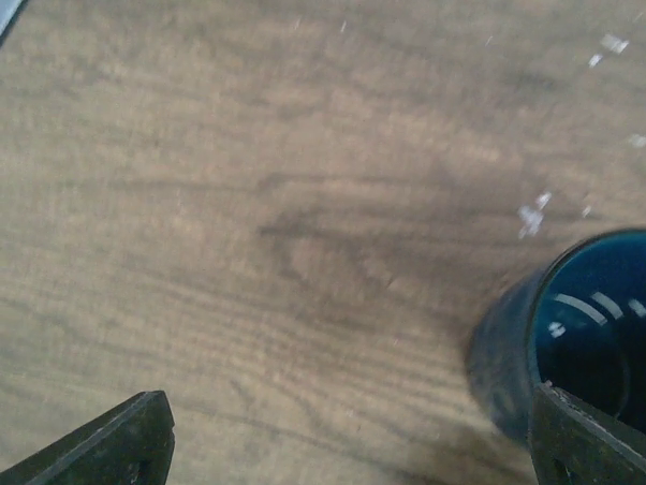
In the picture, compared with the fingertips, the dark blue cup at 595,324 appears higher.
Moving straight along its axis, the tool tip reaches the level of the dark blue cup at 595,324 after 4.1 in.
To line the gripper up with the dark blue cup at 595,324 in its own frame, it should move 4.8 in right and 1.8 in down.
